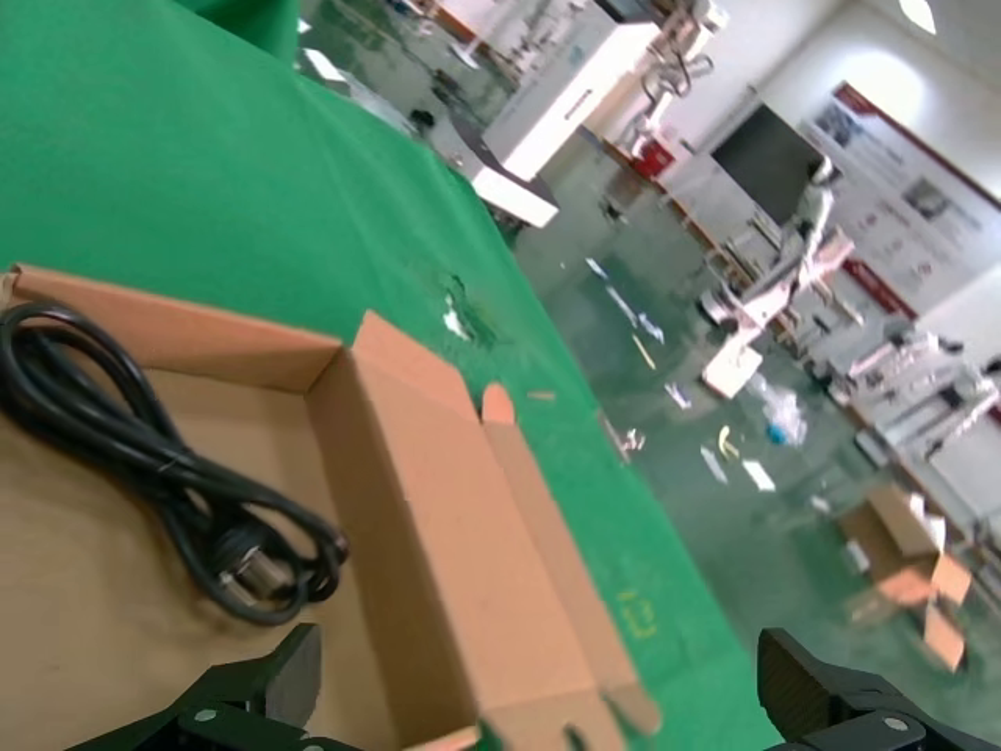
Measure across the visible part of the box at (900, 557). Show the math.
True span ~ 40.5 cm
Edges: (873, 579), (929, 536)
Span in the image = sqrt((929 - 873)**2 + (579 - 536)**2) = 71 px
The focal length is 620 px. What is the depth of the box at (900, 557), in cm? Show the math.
Distance = focal length * true span / span in the image = 620 * 40.5 / 71 = 353.7 cm
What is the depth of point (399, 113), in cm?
356.1
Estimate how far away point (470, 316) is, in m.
0.668
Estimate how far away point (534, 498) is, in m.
0.520
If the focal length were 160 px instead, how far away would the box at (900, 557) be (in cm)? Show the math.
Distance = focal length * true span / span in the image = 160 * 40.5 / 71 = 91.3 cm
